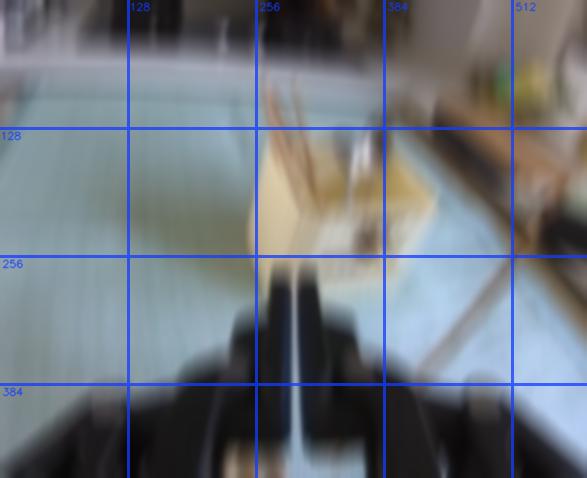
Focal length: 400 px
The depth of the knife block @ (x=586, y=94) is 80.5 centimetres.
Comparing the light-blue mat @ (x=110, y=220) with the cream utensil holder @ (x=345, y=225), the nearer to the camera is the cream utensil holder.
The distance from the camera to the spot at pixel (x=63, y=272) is 36.1 centimetres.
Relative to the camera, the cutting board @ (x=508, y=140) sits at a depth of 72.5 centimetres.
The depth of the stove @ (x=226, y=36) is 81.5 centimetres.
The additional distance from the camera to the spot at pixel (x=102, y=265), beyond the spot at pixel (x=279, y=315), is 28.1 centimetres.
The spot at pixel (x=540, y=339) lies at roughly 43.7 centimetres from the camera.
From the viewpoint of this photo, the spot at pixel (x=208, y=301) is 38.7 centimetres away.
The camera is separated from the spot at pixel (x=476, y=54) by 97.2 centimetres.
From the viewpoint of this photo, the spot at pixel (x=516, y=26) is 94.2 centimetres away.
